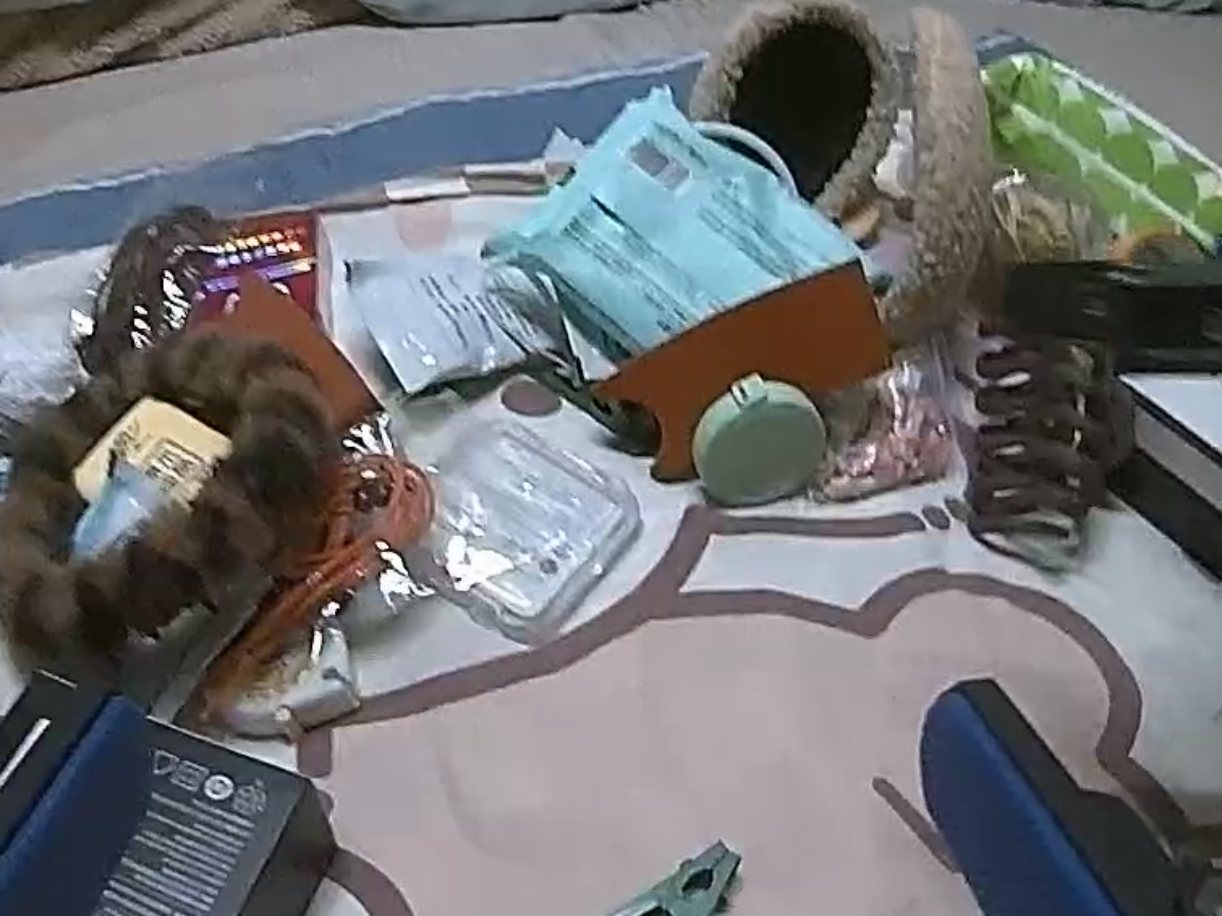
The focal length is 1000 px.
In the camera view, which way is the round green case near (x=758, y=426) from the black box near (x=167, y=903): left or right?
right
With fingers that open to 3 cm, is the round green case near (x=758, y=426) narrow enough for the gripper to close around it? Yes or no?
no
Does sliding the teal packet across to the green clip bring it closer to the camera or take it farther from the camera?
closer
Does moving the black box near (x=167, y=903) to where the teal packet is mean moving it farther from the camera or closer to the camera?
farther
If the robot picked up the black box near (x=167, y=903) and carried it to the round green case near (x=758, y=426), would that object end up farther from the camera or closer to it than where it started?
farther
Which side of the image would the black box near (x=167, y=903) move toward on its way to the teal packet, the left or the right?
right
